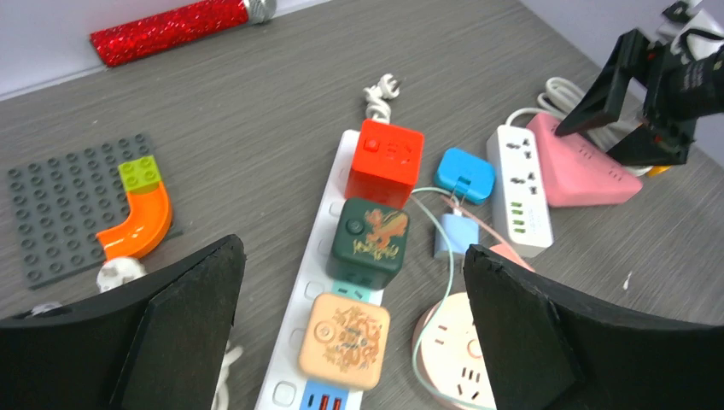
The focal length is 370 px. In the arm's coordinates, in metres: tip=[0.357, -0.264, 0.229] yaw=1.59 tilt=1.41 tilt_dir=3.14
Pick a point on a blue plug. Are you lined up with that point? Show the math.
Blue plug: pixel (466, 172)
Where the gripper would land if lowered straight down: (330, 323)
Gap right in the picture ≈ 0.154 m
Gap up in the picture ≈ 0.190 m
Picture right, in the arm's axes = (cos(yaw), sin(yaw)) = (cos(1.59), sin(1.59)) = (-0.019, 1.000)
Picture up, in the arm's axes = (-sin(yaw), cos(yaw)) = (-1.000, -0.019)
Move = gap right × picture right + gap up × picture up = 0.154 × (-0.019, 1.000) + 0.190 × (-1.000, -0.019) = (-0.193, 0.150) m
Goal = tip + move = (0.357, -0.264) + (-0.193, 0.150) = (0.164, -0.114) m
Length of the move = √((-0.193)² + 0.150²) = 0.244 m
Lined up (within 0.02 m)? 0.244 ≥ 0.02, so no
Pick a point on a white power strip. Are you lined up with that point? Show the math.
White power strip: pixel (521, 218)
Where the gripper would land if lowered straight down: (330, 323)
Gap right in the picture ≈ 0.203 m
Gap up in the picture ≈ 0.130 m
Picture right, in the arm's axes = (cos(yaw), sin(yaw)) = (cos(1.59), sin(1.59)) = (-0.019, 1.000)
Picture up, in the arm's axes = (-sin(yaw), cos(yaw)) = (-1.000, -0.019)
Move = gap right × picture right + gap up × picture up = 0.203 × (-0.019, 1.000) + 0.130 × (-1.000, -0.019) = (-0.134, 0.201) m
Goal = tip + move = (0.357, -0.264) + (-0.134, 0.201) = (0.223, -0.063) m
Length of the move = √((-0.134)² + 0.201²) = 0.242 m
Lined up (within 0.02 m)? 0.242 ≥ 0.02, so no
